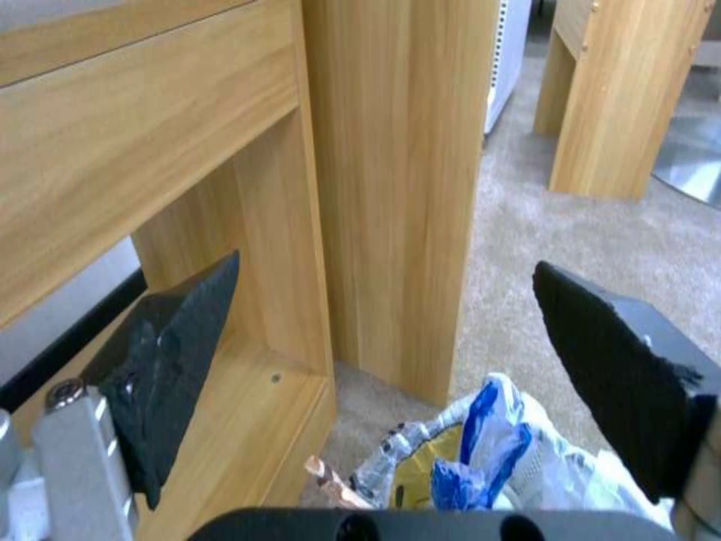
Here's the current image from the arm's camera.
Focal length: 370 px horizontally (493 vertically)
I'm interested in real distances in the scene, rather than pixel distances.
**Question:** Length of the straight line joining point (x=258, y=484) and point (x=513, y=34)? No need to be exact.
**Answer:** approx 119 centimeters

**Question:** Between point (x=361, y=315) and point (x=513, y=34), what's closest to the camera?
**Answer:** The closer one is point (x=361, y=315).

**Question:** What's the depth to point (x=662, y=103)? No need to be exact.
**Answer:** It's roughly 85 centimeters from the lens.

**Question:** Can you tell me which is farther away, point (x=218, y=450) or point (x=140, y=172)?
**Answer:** Point (x=218, y=450) is the farther one.

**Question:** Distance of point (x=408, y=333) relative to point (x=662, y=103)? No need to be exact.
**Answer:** Just about 78 centimeters.

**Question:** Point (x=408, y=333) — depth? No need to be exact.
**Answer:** Approximately 57 centimeters.

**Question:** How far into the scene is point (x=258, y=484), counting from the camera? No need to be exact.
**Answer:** It's about 44 centimeters away.

